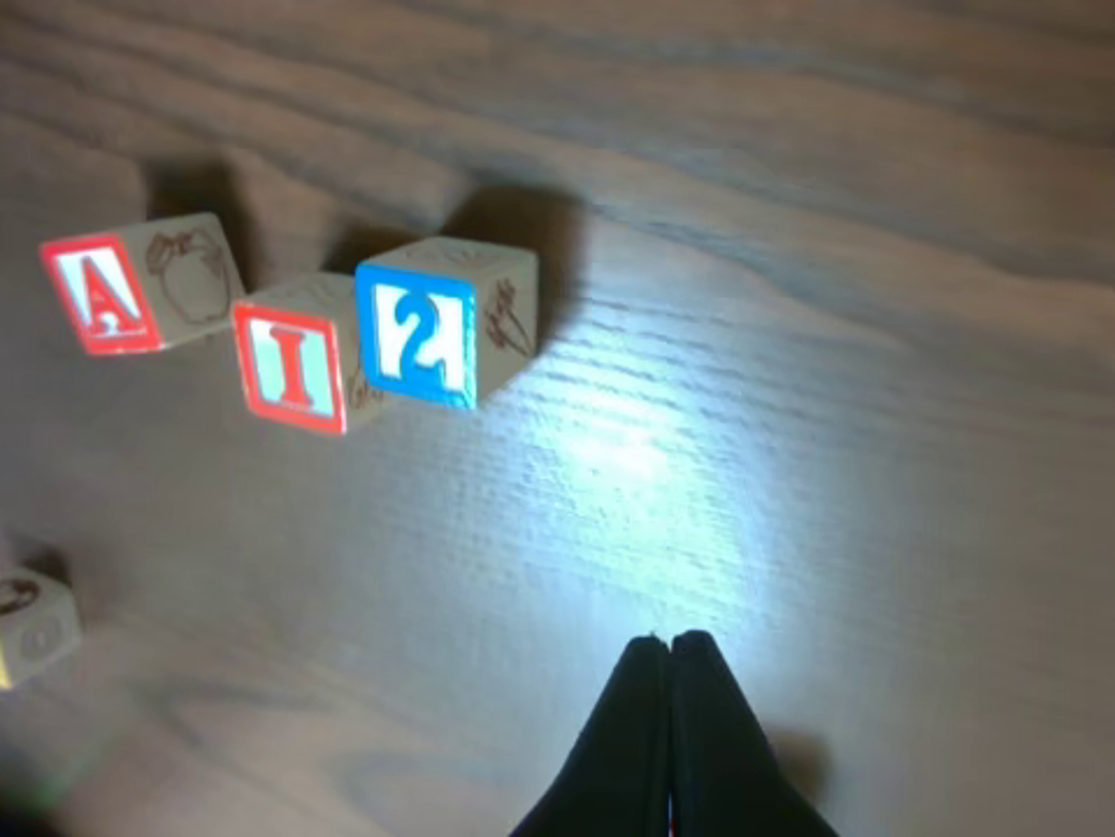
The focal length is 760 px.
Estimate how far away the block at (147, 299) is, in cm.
18.1
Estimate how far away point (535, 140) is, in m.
0.170
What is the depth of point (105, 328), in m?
0.193
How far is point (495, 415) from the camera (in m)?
0.204
